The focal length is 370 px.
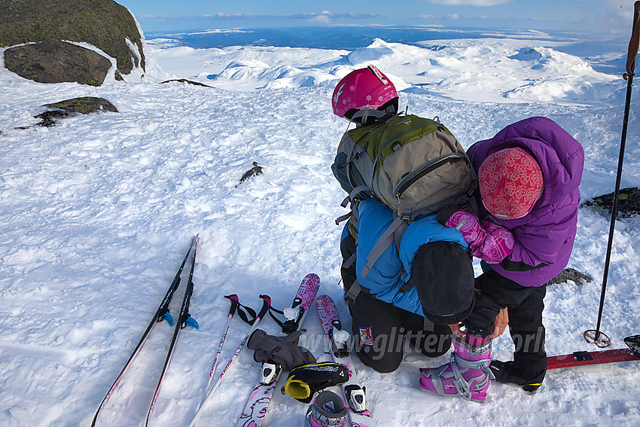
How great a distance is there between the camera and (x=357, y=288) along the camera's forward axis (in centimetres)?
253

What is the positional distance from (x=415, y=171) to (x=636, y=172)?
5657 millimetres

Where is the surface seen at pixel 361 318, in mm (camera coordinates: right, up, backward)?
(289, -743, -2572)

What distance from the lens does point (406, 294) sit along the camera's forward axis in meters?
2.39

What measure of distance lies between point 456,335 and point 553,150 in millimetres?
1232

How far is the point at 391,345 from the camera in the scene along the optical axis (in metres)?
2.52

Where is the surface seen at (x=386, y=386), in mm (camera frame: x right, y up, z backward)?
(440, -1144, -2412)

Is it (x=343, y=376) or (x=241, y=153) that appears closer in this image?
(x=343, y=376)

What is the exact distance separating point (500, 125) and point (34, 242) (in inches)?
356

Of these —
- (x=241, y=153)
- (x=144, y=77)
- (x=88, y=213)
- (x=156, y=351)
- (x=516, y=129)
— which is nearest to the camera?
(x=516, y=129)

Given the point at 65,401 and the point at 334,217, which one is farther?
the point at 334,217

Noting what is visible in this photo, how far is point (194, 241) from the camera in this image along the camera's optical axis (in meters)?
4.02

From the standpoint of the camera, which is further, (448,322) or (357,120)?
(357,120)

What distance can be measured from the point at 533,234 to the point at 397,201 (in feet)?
2.27

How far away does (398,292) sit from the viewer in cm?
237

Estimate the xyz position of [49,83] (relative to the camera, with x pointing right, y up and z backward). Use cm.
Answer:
(-769, 370, -1037)

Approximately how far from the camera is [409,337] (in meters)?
2.74

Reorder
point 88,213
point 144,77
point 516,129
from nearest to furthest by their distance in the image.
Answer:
point 516,129 → point 88,213 → point 144,77

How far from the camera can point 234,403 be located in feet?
7.52

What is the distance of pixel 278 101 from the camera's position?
403 inches

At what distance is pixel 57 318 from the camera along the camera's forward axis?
9.43 ft

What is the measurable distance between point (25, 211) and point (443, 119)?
27.7ft

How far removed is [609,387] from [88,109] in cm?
980
